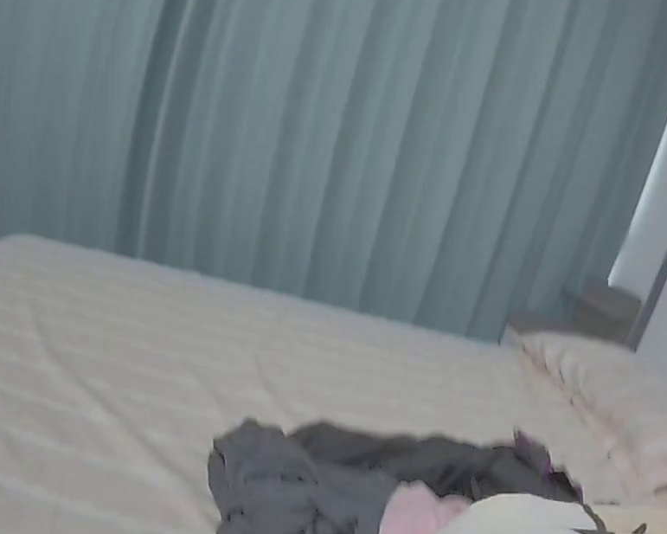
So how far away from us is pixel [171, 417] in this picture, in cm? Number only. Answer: 59.8
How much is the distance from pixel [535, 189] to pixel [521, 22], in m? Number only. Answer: 0.582
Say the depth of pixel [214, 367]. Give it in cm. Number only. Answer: 77.0
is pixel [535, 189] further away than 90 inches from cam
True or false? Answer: false
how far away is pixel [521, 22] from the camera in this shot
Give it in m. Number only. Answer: 1.368
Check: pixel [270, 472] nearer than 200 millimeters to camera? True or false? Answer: false
